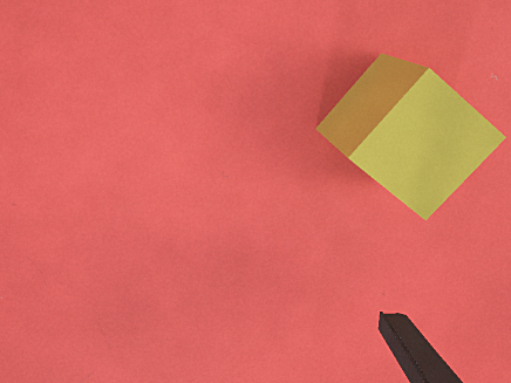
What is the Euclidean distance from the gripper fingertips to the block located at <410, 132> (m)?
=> 0.070
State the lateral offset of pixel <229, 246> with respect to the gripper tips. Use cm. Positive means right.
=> 2.0
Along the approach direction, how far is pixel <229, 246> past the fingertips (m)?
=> 0.019
